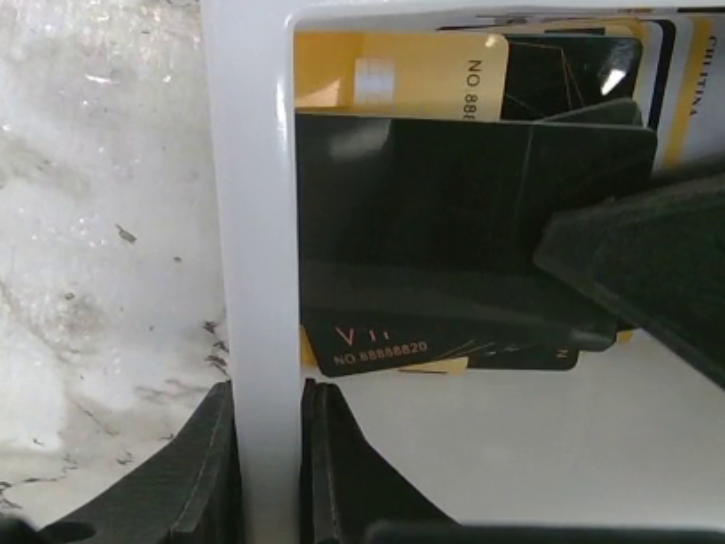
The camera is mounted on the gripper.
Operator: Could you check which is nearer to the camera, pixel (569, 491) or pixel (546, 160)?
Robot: Pixel (546, 160)
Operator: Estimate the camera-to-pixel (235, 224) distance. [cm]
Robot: 9.5 cm
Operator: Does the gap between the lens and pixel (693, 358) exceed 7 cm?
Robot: Yes
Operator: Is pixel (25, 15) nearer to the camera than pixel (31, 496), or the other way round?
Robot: Pixel (25, 15)
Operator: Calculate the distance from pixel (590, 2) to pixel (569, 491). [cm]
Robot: 16.2 cm
